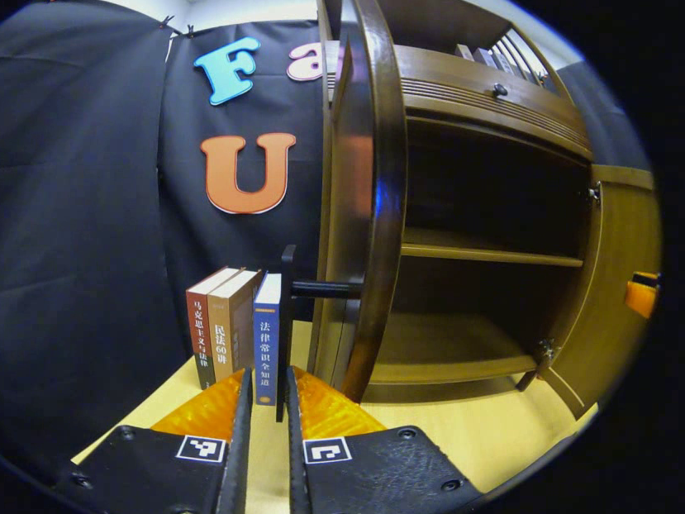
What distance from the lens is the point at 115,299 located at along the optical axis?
1.693ft

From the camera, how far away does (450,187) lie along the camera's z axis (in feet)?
2.151

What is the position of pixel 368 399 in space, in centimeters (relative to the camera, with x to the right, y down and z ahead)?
(6.7, 31.2, 44.8)

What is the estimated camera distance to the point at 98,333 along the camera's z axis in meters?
0.458

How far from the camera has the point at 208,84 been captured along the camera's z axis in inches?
24.04

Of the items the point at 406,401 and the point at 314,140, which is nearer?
the point at 406,401

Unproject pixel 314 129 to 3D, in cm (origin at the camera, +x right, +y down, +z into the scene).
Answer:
(-6.4, -43.1, 70.3)

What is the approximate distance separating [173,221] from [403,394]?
2.752 feet

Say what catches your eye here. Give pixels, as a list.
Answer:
- dark handle plate (286, 326)
- cabinet (497, 102)
- pale floor (497, 441)

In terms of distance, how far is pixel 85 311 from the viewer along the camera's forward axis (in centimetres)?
42.0

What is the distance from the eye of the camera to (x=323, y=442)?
6.9 centimetres

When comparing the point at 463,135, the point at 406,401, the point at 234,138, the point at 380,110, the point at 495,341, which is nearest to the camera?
the point at 380,110

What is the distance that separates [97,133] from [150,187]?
0.258 metres

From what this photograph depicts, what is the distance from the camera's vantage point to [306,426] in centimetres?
8.3

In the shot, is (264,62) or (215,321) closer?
(215,321)

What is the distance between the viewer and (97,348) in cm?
44.9

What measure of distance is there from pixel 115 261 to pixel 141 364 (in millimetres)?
411

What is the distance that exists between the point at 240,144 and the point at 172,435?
2.661 feet
